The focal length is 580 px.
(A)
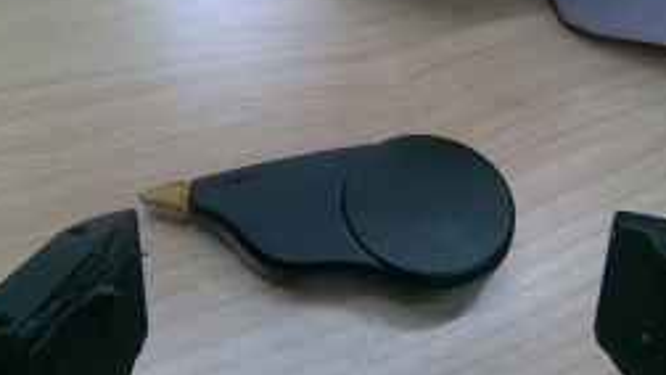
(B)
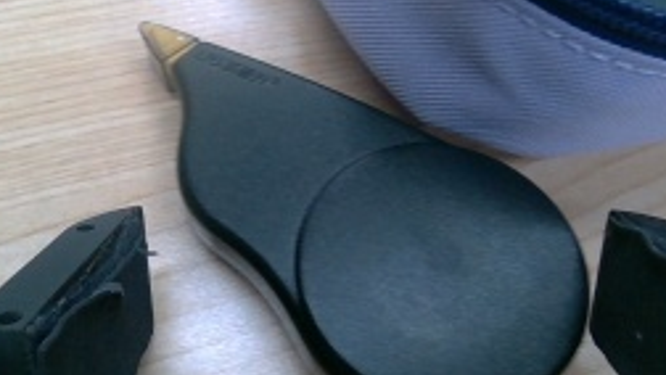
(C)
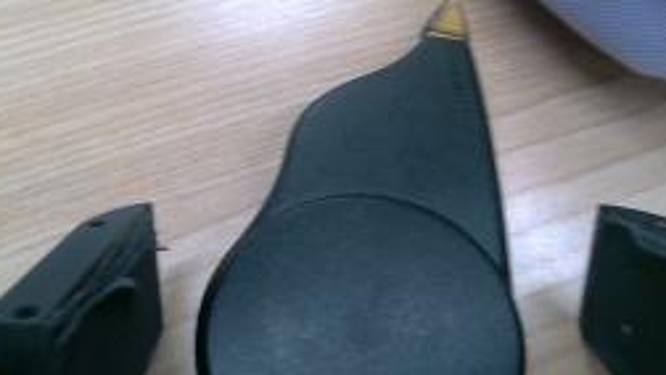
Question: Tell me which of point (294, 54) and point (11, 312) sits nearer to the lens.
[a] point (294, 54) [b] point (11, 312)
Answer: b

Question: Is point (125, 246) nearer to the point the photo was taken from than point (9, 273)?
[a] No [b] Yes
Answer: b

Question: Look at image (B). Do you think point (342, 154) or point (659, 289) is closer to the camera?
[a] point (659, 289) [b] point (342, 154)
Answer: a

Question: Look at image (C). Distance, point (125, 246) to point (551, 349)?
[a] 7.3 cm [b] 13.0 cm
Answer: a

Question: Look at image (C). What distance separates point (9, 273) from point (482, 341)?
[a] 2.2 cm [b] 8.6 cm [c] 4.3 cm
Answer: b

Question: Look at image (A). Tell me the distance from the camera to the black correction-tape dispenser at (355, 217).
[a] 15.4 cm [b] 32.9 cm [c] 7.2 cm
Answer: a

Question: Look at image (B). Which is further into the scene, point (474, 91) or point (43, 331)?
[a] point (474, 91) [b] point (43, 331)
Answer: a

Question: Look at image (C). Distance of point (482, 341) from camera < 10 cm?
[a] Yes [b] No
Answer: a

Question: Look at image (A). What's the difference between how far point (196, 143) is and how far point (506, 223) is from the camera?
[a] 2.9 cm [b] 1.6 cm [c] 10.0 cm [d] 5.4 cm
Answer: a

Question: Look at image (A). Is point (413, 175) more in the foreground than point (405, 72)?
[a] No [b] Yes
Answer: b

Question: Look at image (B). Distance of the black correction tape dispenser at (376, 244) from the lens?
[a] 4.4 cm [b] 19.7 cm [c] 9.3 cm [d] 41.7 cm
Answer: c

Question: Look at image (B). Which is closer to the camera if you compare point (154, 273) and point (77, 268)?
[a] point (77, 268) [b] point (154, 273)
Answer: a

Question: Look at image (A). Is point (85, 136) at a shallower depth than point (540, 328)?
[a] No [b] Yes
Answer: a

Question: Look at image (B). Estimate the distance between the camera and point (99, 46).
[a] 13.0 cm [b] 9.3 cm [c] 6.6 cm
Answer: a

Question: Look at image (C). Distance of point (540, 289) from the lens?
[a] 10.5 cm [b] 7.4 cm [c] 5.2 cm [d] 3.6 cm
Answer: a

